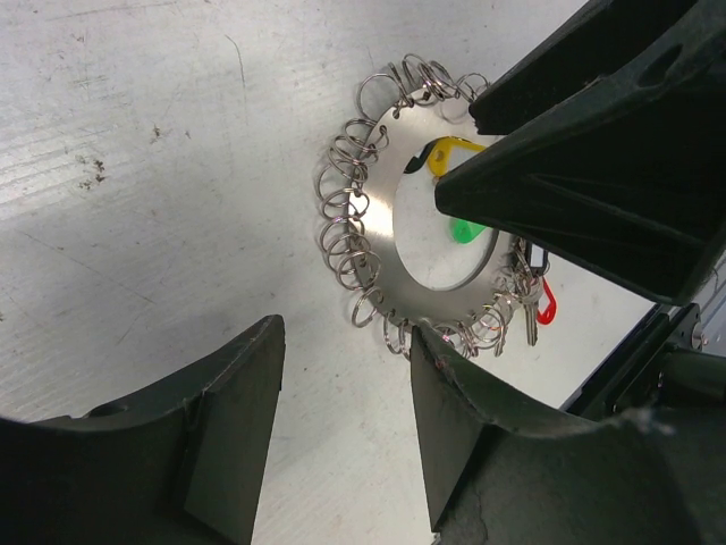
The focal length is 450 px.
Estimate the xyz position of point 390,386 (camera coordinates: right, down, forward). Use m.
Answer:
(0.017, 0.060, 0.245)

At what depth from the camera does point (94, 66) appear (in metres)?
0.153

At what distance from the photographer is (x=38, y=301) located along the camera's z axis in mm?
150

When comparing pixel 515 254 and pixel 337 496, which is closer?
pixel 337 496

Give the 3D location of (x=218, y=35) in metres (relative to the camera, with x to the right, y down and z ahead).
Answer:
(-0.057, -0.096, 0.176)

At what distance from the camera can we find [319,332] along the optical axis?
21.5 centimetres

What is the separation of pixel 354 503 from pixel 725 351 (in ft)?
1.902

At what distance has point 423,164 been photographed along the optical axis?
0.243 m

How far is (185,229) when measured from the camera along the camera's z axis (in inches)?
6.90

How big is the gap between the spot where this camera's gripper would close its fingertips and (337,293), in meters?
0.071

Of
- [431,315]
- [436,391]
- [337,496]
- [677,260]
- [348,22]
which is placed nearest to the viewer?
[436,391]

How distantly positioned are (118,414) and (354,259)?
0.159m

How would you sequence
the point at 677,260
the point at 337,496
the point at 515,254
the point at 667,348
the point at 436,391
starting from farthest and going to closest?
the point at 667,348 → the point at 515,254 → the point at 337,496 → the point at 677,260 → the point at 436,391

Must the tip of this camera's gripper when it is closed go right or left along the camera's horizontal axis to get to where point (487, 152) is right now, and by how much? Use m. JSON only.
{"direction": "right", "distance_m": 0.044}

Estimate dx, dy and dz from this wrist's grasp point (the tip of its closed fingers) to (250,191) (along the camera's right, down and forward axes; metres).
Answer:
(-0.042, -0.054, 0.040)

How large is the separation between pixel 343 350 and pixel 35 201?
14.0 centimetres

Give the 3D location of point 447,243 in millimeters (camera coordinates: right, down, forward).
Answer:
(51, -20, 260)

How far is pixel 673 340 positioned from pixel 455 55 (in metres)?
0.385

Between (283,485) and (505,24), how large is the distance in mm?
290

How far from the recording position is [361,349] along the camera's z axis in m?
0.231

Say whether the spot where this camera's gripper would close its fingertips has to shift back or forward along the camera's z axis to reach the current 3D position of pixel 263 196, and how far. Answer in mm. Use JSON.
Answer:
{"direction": "forward", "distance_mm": 43}

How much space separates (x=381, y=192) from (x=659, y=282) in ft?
0.446

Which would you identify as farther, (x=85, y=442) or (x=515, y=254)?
(x=515, y=254)

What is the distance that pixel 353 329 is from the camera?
0.745 feet

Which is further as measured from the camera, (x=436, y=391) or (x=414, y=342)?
(x=414, y=342)

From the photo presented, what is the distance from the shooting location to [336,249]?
21.6 cm

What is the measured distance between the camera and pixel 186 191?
0.174 metres
